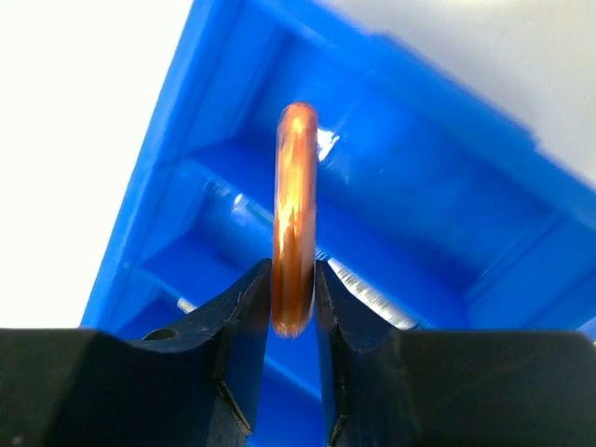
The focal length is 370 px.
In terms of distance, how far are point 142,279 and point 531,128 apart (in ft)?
0.814

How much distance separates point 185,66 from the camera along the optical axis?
0.471ft

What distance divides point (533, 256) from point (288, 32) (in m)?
0.179

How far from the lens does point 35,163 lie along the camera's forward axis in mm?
296

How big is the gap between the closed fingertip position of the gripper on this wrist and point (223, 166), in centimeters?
7.9

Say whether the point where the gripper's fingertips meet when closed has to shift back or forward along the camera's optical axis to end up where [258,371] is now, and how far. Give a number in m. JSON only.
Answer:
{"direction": "back", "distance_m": 0.026}

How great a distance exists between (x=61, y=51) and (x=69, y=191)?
10.7cm

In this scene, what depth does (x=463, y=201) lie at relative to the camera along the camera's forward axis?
0.208 meters

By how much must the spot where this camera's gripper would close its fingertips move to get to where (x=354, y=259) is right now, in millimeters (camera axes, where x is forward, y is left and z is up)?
(45, -31, -1)

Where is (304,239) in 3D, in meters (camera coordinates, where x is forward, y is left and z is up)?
(0.130, 0.001, -0.007)

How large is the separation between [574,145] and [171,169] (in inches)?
8.13

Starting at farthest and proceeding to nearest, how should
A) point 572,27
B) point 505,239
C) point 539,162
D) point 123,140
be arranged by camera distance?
point 123,140, point 505,239, point 572,27, point 539,162

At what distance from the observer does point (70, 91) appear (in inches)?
10.27

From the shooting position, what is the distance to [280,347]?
22.4 centimetres

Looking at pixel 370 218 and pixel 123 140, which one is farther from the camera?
pixel 123 140

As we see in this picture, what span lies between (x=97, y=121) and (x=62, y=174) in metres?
0.063

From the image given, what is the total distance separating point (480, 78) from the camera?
18.8 cm

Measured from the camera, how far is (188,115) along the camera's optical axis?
164 millimetres

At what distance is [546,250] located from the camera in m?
0.186

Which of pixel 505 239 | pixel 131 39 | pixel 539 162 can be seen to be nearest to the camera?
pixel 539 162

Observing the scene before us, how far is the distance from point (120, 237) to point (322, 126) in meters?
0.127

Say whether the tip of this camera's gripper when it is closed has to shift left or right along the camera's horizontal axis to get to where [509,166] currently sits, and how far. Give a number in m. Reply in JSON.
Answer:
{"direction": "right", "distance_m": 0.075}

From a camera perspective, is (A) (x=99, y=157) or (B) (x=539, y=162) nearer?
(B) (x=539, y=162)

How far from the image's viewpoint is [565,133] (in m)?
0.186

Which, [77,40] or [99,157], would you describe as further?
[99,157]

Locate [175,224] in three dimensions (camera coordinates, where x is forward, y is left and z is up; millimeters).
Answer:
(233, 84, -3)

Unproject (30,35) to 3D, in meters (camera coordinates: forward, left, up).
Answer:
(0.253, 0.193, 0.130)
